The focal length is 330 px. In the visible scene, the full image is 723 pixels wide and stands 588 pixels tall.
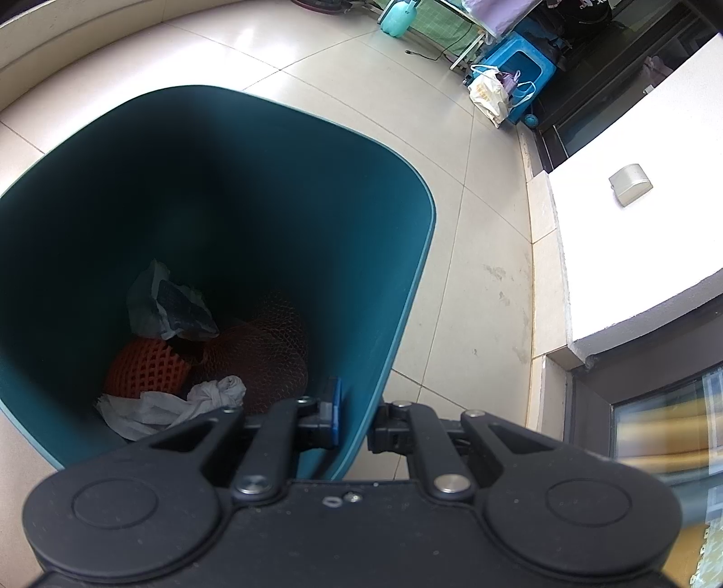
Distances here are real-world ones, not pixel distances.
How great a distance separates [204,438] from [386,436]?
0.052 m

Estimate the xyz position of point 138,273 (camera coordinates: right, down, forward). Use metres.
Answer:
(-0.199, -0.030, 0.262)

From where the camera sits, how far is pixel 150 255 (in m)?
0.256

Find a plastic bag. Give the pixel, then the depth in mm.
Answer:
(488, 92), 1145 mm

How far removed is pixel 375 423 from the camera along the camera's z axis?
0.322 ft

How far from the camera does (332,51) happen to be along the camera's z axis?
2.827ft

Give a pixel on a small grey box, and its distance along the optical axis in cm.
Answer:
(630, 182), 55.6 cm

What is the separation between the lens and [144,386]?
0.851ft

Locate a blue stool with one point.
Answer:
(519, 63)

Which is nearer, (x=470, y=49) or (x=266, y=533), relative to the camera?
(x=266, y=533)

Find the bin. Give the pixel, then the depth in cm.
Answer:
(225,203), 24.5 cm

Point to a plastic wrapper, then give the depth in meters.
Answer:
(166, 303), 0.286 meters

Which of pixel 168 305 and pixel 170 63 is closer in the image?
pixel 168 305

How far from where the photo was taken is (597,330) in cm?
54.9

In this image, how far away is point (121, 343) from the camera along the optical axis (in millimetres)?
262

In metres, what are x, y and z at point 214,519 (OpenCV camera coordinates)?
(-0.023, 0.034, 0.043)

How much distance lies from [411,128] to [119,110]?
0.832 metres

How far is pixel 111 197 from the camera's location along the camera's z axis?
18.3 centimetres

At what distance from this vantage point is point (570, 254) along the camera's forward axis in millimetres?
727

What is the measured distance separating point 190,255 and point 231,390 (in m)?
0.135

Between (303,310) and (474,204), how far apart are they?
65.5cm

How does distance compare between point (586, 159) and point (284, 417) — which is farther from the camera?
point (586, 159)

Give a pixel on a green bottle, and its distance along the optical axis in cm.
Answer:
[398,17], 114.6 cm
